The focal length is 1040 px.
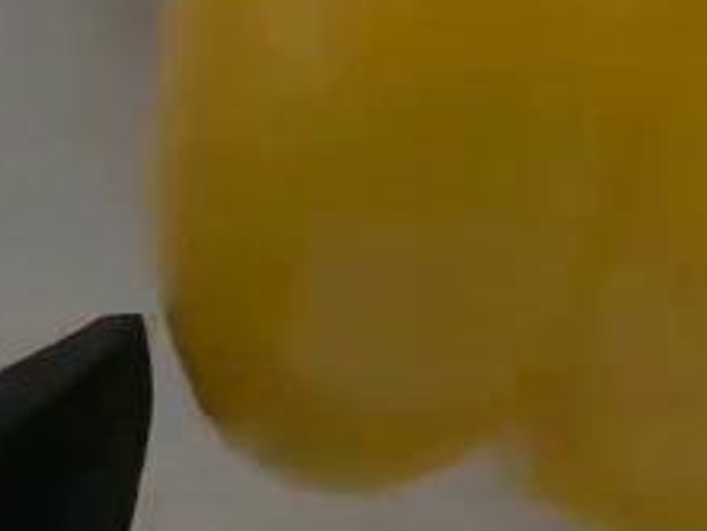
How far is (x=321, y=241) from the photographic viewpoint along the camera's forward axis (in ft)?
0.319

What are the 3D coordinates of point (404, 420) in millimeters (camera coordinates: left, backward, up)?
(-5, -107, -15)

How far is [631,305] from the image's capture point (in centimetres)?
9.5

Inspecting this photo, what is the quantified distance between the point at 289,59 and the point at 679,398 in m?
0.048

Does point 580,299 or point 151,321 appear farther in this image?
point 151,321

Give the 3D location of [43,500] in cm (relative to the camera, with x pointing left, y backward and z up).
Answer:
(2.4, -8.6, -1.8)

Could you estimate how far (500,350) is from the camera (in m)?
0.101

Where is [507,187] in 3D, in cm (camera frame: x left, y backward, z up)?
(-1.4, -9.2, 0.7)

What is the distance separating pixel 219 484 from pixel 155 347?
0.085 ft

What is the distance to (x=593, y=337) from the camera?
97 mm

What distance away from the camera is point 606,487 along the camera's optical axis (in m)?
0.108

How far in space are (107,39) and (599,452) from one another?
8.0 cm

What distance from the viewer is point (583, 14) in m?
0.085

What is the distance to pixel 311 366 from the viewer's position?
0.105 metres

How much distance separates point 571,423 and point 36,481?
0.164ft

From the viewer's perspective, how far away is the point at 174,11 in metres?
0.132

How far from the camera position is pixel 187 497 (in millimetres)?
168

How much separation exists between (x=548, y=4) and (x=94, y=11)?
0.070 metres
